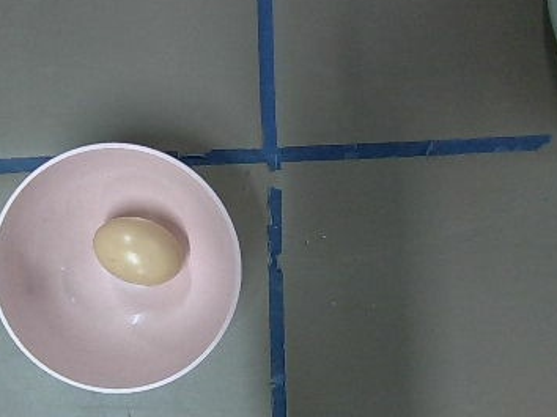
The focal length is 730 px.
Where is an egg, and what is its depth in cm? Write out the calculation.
Pixel: (139, 250)
Opposite edges: (97, 230), (179, 271)
Size in pixels = sqrt((179 - 97)^2 + (271 - 230)^2) = 92 px
True size: about 5.8 cm
Distance from the camera = focal length * true size / size in pixels = 730 * 5.8 / 92 = 46.0 cm
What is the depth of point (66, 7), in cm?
46.5
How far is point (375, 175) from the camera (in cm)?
48.0
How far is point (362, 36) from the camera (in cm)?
46.8
